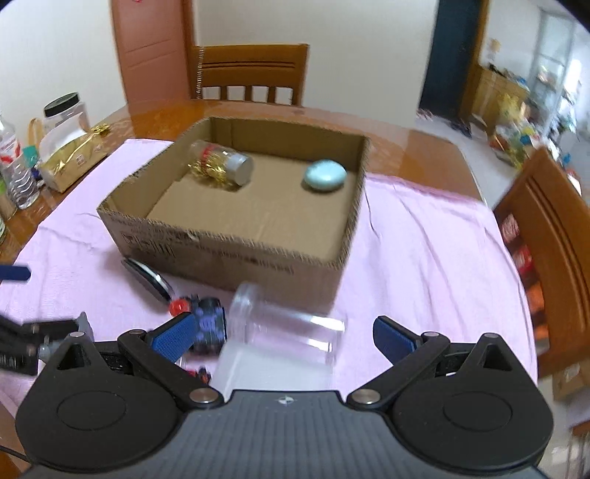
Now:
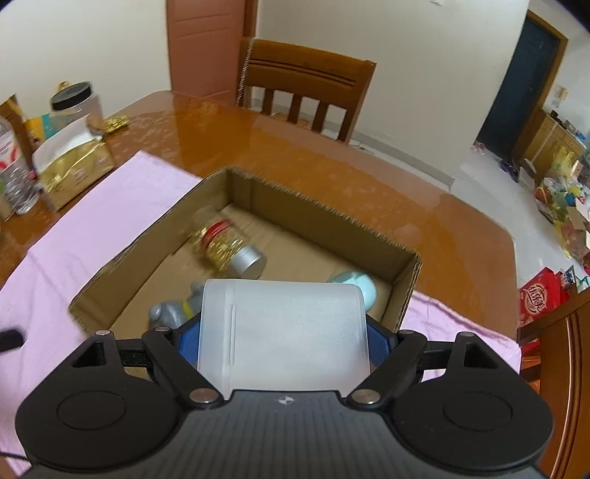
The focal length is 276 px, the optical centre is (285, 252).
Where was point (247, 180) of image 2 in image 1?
[227, 121]
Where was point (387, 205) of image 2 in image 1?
hidden
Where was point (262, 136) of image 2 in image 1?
[228, 112]
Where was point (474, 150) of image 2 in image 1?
[422, 119]
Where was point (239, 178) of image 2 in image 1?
[220, 121]
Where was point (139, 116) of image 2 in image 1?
[117, 121]
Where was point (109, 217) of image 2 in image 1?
[113, 182]
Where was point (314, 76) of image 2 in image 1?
[260, 66]
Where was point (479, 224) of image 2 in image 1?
[423, 138]
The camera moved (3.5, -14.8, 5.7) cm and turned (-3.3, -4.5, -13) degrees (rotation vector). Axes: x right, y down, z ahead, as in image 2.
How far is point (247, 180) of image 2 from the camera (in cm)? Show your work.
In image 1: (227, 121)
Lens distortion: too large to triangulate
Depth by eye ≈ 31.5 cm
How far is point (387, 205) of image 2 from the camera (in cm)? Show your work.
In image 1: hidden, so can't triangulate
Depth by eye ≈ 41.0 cm
